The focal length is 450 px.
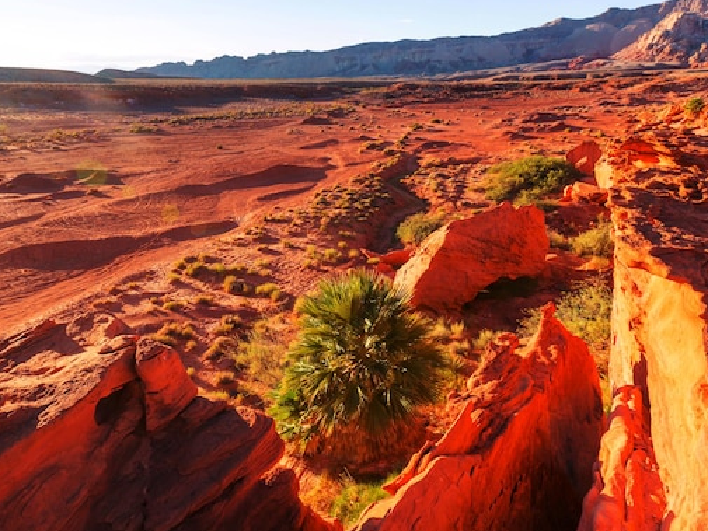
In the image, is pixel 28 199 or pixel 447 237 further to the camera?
pixel 28 199

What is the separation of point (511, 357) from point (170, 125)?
55496mm

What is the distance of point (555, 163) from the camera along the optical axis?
22.2 metres

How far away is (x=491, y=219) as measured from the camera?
490 inches

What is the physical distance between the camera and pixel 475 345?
10499mm

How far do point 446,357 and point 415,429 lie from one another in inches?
67.4

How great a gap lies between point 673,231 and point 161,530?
241 inches

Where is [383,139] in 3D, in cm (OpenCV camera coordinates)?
(281, -1179, 4267)

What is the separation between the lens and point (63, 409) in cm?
390

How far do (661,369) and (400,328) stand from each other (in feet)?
13.1

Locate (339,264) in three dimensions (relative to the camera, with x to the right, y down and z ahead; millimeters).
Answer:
(-503, -46, 17069)

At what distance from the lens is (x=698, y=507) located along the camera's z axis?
325cm

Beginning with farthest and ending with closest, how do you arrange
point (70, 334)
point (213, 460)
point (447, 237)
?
point (447, 237)
point (70, 334)
point (213, 460)

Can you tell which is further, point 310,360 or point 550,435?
point 310,360

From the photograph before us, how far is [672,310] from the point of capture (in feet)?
16.8

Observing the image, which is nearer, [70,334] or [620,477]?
[620,477]

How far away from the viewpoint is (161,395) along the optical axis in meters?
4.58

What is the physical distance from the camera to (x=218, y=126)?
52.8 m

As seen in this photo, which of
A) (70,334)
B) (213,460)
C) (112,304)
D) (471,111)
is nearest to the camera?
(213,460)

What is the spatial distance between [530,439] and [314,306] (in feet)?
14.1

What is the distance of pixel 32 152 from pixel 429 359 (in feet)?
138

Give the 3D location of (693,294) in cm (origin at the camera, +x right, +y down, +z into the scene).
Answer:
(364, 32, 472)

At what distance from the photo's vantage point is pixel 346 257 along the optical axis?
695 inches
